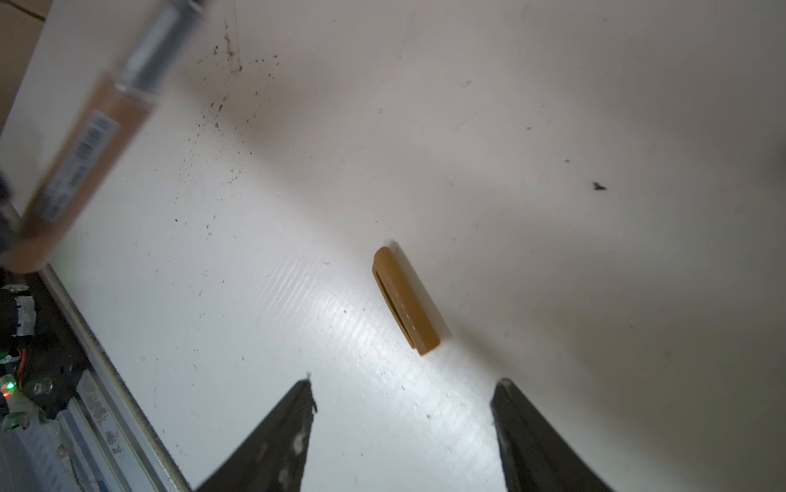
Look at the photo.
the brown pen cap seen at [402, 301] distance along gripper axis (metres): 0.057
